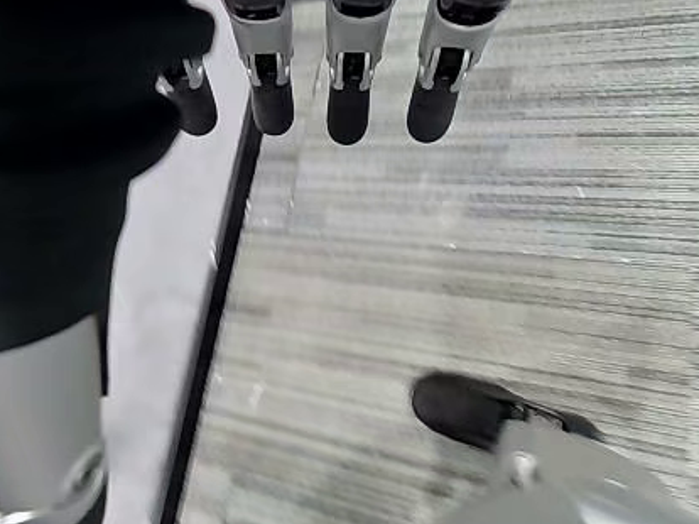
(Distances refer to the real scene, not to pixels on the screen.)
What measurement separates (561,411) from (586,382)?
0.125 feet

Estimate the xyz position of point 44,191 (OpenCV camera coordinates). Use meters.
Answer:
(-0.036, -0.008, 0.060)

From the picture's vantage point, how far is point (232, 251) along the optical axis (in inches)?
28.54

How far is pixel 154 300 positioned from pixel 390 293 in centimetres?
27.8

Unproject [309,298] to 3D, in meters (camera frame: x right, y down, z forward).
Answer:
(-0.051, 0.046, 0.681)

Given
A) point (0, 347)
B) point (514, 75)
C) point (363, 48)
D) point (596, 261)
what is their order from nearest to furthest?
point (0, 347) → point (363, 48) → point (596, 261) → point (514, 75)

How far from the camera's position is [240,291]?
71.8 cm

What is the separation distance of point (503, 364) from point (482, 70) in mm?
360

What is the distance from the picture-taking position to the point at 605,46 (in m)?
0.64

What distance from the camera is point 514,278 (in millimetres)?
605

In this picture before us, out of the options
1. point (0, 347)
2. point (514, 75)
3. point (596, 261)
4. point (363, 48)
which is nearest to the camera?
point (0, 347)

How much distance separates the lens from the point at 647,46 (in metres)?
0.62

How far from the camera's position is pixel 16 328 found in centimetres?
6.5

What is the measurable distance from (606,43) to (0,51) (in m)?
0.71

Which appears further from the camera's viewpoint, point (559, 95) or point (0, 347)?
point (559, 95)

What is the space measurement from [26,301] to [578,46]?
27.82 inches

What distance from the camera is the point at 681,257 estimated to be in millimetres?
561

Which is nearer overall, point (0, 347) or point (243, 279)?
point (0, 347)

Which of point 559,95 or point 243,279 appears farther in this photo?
point 243,279

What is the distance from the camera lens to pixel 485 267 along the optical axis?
61.8 cm

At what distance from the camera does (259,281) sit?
711mm

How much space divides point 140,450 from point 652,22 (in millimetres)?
764

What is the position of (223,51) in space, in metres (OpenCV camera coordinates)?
(-0.157, -0.263, 0.654)
